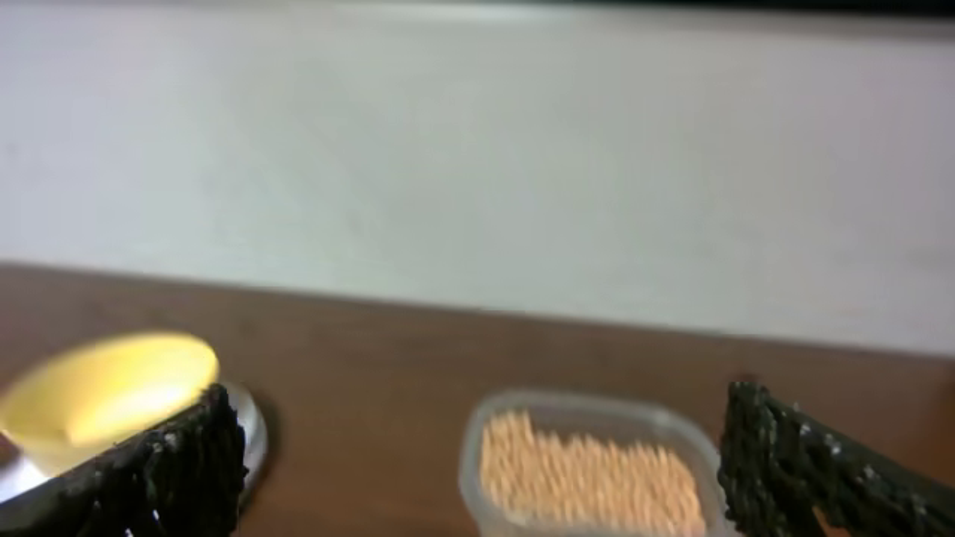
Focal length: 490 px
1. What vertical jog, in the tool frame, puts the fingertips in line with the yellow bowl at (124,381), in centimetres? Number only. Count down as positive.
15.8
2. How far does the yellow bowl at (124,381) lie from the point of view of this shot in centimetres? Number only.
36.2
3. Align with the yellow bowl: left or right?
left
